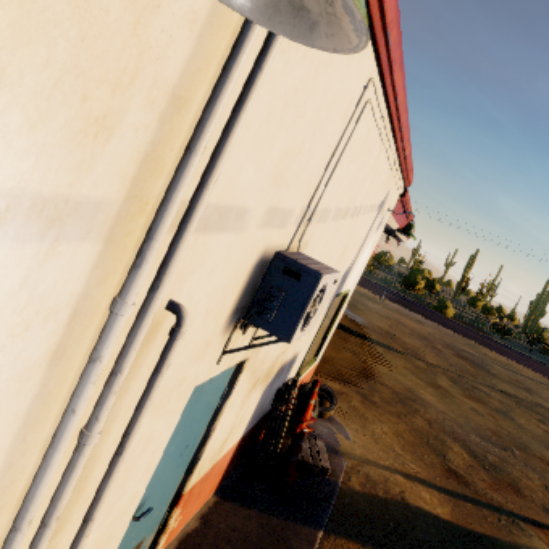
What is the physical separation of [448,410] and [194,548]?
36.0 ft

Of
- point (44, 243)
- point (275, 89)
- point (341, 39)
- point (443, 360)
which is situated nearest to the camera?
point (341, 39)

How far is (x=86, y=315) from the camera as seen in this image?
1.97 m

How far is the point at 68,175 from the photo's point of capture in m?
1.53

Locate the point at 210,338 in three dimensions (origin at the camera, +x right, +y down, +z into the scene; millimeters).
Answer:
(-371, 401, 3394)

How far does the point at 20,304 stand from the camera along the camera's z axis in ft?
5.34

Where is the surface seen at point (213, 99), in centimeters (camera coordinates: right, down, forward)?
(-19, -60, 180)

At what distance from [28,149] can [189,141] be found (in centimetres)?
58

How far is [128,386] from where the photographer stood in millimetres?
2605

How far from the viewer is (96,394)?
2.34 meters

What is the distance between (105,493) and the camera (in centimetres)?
266

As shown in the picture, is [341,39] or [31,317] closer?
[341,39]

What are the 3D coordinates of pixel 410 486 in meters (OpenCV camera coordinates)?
(2.40, 3.66, 8.69)

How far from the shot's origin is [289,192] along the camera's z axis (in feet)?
11.2

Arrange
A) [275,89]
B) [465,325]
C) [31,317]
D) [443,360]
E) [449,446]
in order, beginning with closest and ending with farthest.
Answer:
[31,317], [275,89], [449,446], [443,360], [465,325]

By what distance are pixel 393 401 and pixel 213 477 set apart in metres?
8.31

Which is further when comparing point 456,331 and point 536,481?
point 456,331

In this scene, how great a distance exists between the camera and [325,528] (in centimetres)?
668

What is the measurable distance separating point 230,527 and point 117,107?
5.52m

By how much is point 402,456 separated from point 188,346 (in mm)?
8159

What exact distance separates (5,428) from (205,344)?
1.56m

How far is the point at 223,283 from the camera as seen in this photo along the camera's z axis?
10.2 ft

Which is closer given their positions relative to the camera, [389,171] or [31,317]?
[31,317]
